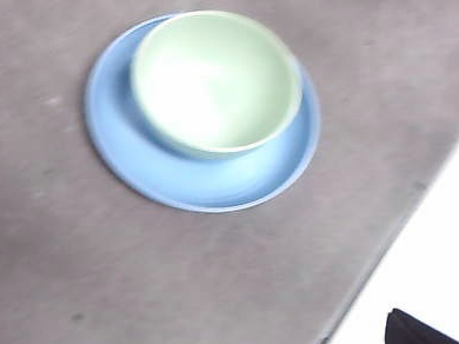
Q1. What's the distance from the claw tips to the green bowl near (217,80)?
A1. roughly 15.6 in

Q2. From the tips of the fingers, how far forward along the approach axis is the blue plate near (198,185)?
A2. roughly 12.6 in

Q3. Lateral offset, tool tip to the blue plate near (198,185)?
A3. 0.2 in to the right

